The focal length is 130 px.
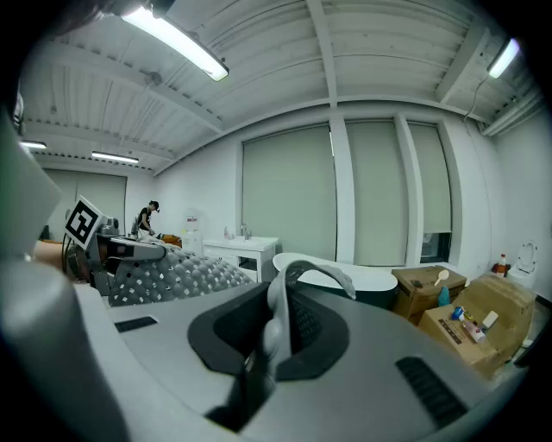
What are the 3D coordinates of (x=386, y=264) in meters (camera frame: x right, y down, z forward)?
(1.496, 0.615, 1.398)

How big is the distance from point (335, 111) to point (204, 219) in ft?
9.56

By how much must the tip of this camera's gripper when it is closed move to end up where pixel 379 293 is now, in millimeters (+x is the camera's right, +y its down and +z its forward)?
(844, 556, 703)

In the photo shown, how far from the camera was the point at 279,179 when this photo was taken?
1964mm

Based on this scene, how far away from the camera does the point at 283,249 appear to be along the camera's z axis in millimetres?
1959

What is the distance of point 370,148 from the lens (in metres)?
1.44

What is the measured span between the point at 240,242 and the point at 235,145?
169.4 centimetres

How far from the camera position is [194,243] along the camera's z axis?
2.24m

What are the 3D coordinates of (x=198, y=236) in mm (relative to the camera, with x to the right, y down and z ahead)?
(-1534, 352, 2344)

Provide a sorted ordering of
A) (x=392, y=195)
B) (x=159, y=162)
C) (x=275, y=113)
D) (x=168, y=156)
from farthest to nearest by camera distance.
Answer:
1. (x=159, y=162)
2. (x=168, y=156)
3. (x=275, y=113)
4. (x=392, y=195)

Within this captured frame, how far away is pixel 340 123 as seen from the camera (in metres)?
1.47

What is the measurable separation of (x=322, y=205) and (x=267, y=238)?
92.7 centimetres

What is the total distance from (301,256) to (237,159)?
1.92 m

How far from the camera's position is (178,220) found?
2871 mm

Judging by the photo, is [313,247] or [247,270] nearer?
[247,270]

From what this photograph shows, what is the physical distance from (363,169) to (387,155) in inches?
16.72

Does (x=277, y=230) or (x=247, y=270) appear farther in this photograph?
(x=277, y=230)

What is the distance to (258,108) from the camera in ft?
5.55

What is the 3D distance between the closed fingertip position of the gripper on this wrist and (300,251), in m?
1.84

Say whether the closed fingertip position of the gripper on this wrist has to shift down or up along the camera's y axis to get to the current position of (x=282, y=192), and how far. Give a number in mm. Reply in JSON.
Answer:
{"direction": "up", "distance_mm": 466}

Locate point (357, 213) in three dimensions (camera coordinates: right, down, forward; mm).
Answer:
(1076, -74, 1562)

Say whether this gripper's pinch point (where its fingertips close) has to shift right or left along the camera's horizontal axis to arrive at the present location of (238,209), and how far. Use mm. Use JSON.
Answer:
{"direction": "left", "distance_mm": 638}

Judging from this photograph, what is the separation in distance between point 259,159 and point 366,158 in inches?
65.66

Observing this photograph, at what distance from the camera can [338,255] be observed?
5.021 ft

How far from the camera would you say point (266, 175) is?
205.7 centimetres

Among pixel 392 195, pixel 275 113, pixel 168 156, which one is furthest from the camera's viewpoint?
pixel 168 156
